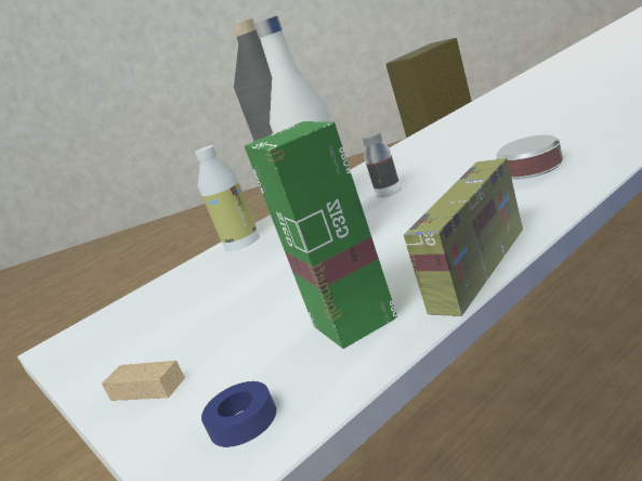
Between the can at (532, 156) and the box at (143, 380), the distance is 22.0 inches.
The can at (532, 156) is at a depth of 31.2 inches.
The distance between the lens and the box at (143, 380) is 23.2 inches.
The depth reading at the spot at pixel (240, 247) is 36.8 inches.
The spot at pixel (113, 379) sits 24.0 inches from the camera.
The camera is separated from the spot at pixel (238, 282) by 31.9 inches.
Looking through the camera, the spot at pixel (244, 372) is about 23.1 inches away.
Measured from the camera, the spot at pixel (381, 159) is 36.0 inches away.
